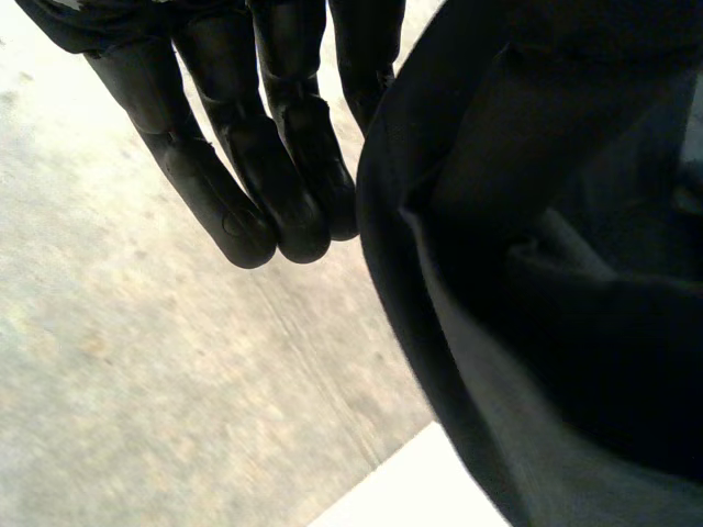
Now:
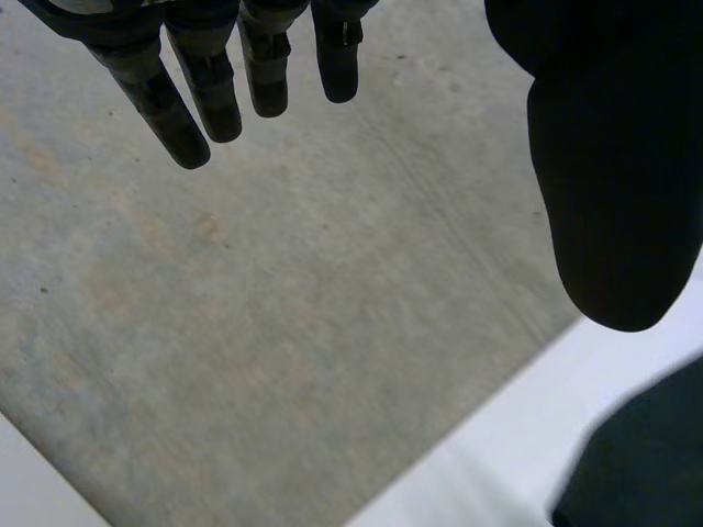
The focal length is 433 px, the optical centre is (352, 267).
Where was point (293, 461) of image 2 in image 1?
out of view
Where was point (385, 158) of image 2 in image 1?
[259, 301]
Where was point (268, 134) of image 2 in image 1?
[164, 271]
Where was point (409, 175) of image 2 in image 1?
[278, 316]
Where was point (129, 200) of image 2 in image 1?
[23, 313]
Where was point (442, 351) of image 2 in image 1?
[288, 469]
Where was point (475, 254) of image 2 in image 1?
[325, 385]
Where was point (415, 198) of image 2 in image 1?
[281, 335]
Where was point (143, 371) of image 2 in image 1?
out of view
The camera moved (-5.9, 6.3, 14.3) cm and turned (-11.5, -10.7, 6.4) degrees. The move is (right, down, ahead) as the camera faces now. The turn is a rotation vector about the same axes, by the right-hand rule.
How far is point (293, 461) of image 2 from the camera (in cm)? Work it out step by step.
Match in image 1: out of view, so can't triangulate
Depth by eye ≈ 55.0 cm
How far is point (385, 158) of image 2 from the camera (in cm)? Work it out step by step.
Match in image 1: (259, 301)
Lens distortion: small
With the camera's turn undone = (259, 301) rotated by (11.5, 10.7, -6.4) degrees = (341, 219)
Parallax in y = 219 - 158 = 61 px
Pixels from centre = 219 - 267 = -48 px
Depth = (focal length · move down - pixels from centre · move ahead) / parallax = (433 · 6.3 - (-48) · 14.3) / 61 = (2727.9 - (-686.4)) / 61 = 3414.3 / 61 = 56.0 cm
